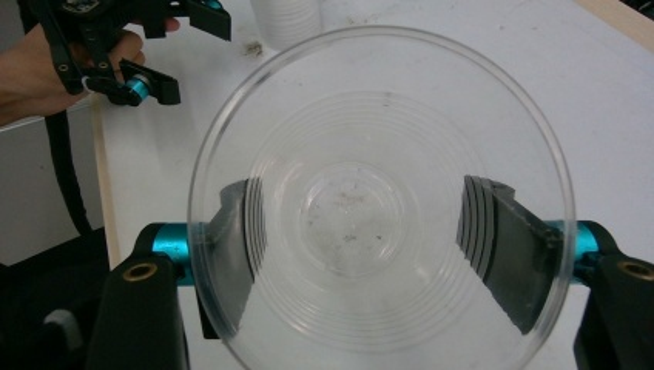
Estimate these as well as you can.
Operator: depth from camera for point column 50, row 196
Say it as you would aloud.
Robot: one hundred six centimetres
Operator: I'd like the distance from the camera to point column 622, row 130. Say it as you would aloud.
Robot: twenty-eight centimetres
Operator: Is the separation between point column 181, row 205 and the camera under 21 centimetres?
Robot: no
Operator: What's the 3D distance point column 622, row 130 to point column 238, row 43? Say it as you would aloud.
Robot: thirty-seven centimetres
Operator: Camera distance of point column 238, row 43? Say it as you would aloud.
Robot: thirty-seven centimetres
Operator: What's the distance to point column 116, row 235 from the camera position? Say it as you would aloud.
Robot: twenty-six centimetres
Operator: Point column 498, row 26 is how far from point column 50, row 196? Say it as you would aloud.
Robot: one hundred twenty-nine centimetres
Operator: depth of point column 498, row 26
Say it as you would aloud.
Robot: thirty-five centimetres
